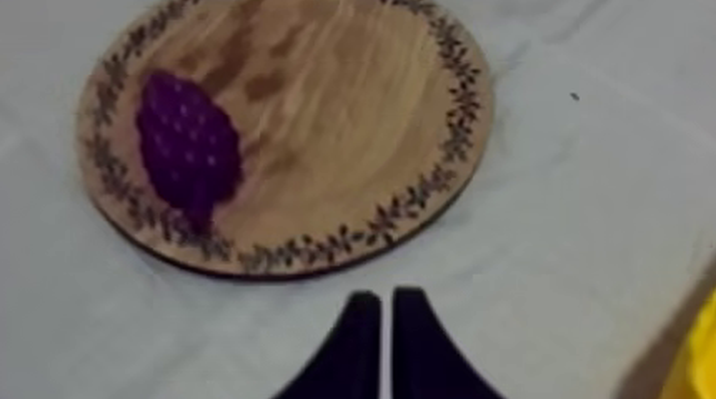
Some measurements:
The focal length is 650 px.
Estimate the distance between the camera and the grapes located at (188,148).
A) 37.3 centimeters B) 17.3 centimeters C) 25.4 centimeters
A
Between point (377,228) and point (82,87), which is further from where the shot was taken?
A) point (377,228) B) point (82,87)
B
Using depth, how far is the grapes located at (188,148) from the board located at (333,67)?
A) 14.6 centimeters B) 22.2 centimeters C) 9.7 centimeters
A
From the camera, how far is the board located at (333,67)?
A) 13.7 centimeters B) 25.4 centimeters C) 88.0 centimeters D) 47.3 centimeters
D
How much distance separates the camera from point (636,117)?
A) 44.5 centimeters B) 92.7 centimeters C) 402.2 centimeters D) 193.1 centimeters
A
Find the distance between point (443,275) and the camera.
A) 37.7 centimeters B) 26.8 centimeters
A
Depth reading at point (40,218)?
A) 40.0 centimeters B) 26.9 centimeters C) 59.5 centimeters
A
